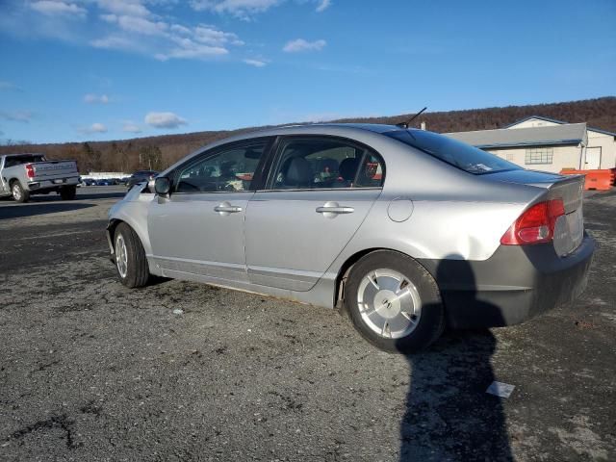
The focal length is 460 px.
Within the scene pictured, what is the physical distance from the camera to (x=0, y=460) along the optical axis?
2.14 m

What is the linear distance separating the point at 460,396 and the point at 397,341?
0.61 meters

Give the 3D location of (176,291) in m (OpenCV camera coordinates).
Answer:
(-1.37, 0.63, 4.85)

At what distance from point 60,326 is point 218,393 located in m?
1.94

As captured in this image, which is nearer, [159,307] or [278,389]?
[278,389]

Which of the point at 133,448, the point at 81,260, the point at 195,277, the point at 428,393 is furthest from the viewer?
the point at 81,260

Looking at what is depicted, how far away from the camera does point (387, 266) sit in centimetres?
309

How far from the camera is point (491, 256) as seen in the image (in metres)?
2.74

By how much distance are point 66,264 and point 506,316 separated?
18.8ft

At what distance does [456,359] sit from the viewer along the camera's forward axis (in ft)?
10.1

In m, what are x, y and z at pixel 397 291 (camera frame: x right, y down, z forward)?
(0.59, 0.40, 3.09)

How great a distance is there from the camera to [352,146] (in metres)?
3.42

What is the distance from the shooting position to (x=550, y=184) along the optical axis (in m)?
2.84

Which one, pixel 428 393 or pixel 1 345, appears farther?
pixel 1 345

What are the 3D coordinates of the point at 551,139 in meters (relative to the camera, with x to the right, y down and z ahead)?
(19.33, -7.28, 36.75)

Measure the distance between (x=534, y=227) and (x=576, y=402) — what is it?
99 centimetres

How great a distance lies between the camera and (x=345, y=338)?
3.51 metres

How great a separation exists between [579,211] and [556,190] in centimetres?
62

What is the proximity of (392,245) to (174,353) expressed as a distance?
5.60ft

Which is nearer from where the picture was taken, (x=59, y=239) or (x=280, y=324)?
(x=280, y=324)

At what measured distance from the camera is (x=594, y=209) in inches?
489

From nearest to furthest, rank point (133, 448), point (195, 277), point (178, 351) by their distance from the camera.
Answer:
point (133, 448)
point (178, 351)
point (195, 277)

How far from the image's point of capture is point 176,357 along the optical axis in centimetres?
324
